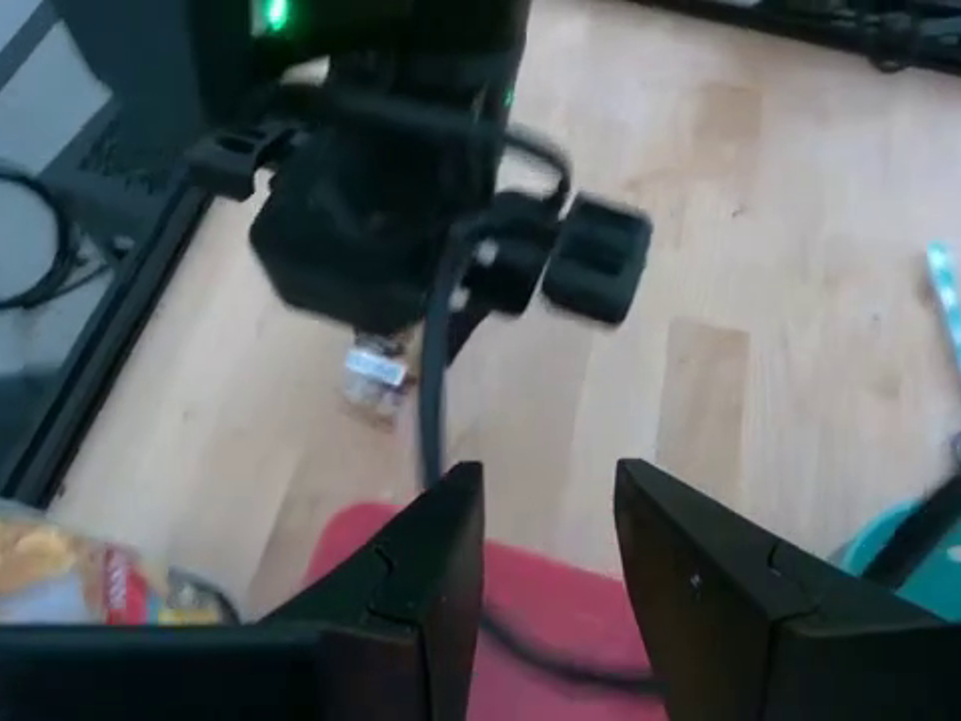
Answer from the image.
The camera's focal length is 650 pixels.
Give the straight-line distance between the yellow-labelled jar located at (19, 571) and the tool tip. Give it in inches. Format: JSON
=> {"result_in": 6.0}
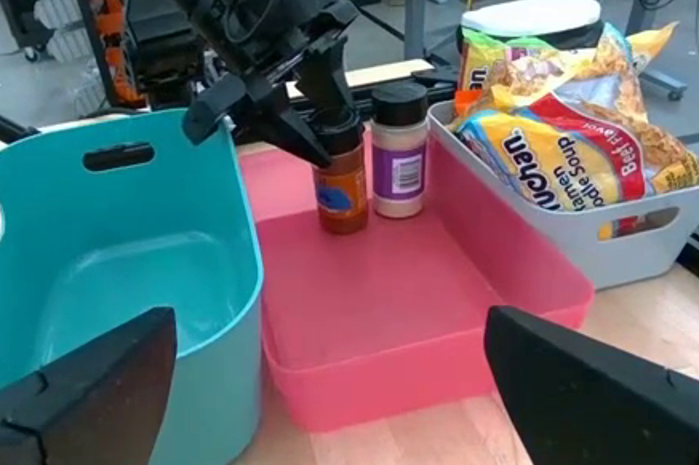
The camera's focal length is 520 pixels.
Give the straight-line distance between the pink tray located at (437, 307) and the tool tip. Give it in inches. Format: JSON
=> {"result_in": 11.4}
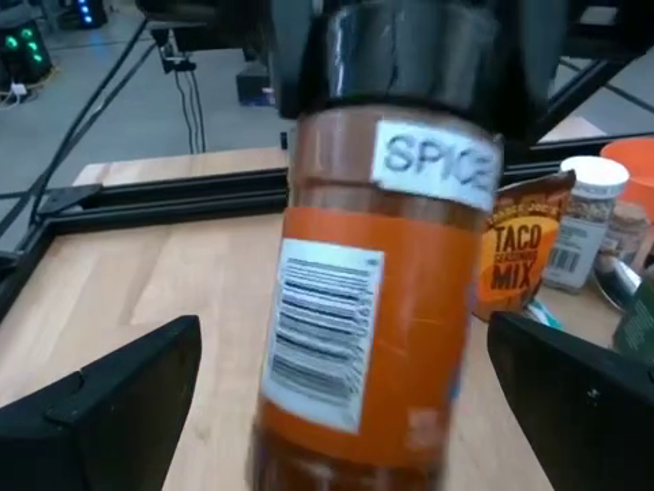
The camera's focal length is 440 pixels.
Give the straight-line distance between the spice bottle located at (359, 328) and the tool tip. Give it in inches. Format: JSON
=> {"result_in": 1.3}
